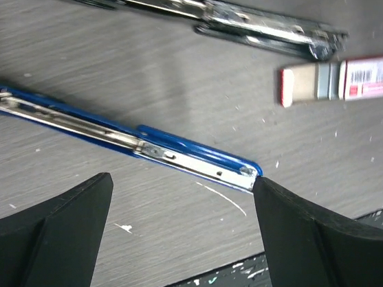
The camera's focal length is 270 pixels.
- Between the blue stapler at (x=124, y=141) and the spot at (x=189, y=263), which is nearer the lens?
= blue stapler at (x=124, y=141)
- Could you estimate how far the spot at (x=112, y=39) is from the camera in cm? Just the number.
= 25.1
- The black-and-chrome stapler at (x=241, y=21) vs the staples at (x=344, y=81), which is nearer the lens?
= black-and-chrome stapler
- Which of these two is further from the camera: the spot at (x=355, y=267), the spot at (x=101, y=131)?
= spot at (x=101, y=131)
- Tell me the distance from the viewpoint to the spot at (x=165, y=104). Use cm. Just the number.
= 27.7
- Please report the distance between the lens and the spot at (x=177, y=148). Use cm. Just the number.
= 27.2
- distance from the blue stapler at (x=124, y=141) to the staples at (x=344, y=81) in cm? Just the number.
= 24.1
